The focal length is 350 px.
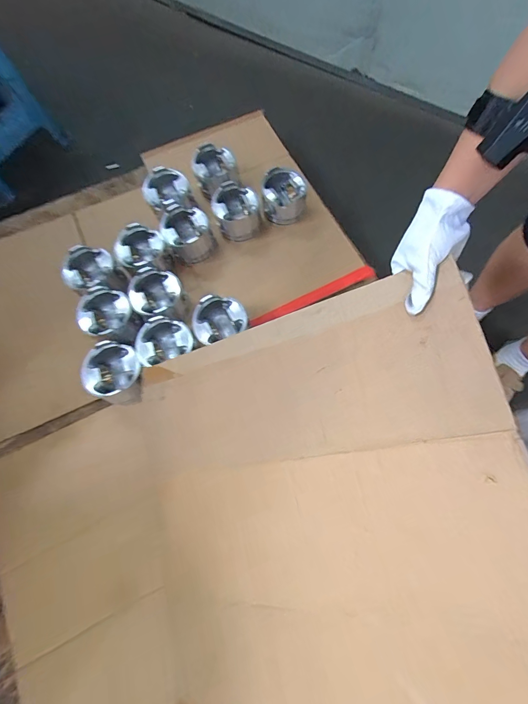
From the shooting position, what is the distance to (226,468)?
1.805ft

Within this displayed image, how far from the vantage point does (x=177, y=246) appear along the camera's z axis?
0.80 m

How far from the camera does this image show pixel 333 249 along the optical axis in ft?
2.91

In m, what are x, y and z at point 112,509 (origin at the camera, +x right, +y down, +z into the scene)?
(-0.291, 0.301, 0.714)

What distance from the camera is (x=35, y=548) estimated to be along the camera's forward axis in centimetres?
70.9

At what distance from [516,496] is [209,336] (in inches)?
22.83

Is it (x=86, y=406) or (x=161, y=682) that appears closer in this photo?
(x=161, y=682)

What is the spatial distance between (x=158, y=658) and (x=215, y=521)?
11.12 inches

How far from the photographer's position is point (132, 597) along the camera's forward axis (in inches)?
26.43

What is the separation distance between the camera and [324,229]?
0.90 metres

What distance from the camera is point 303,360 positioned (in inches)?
19.28

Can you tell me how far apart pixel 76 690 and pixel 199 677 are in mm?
227

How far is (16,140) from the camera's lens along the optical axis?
41.45 inches

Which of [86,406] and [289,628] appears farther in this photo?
[86,406]

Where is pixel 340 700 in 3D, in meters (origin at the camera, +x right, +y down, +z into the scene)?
(0.096, 0.419, 0.456)

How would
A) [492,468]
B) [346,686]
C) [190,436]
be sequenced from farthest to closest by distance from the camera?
[190,436] > [346,686] > [492,468]

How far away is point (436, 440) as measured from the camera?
1.248 ft

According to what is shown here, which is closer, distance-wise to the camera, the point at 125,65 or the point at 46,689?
the point at 46,689

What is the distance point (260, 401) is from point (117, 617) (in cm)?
48.9

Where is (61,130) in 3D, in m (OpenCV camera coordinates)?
(-0.665, -0.735, 1.116)

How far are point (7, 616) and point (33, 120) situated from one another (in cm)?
125.0

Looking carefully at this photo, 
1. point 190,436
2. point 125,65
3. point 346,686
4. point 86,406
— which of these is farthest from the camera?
point 125,65

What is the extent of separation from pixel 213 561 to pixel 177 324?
1.437 feet
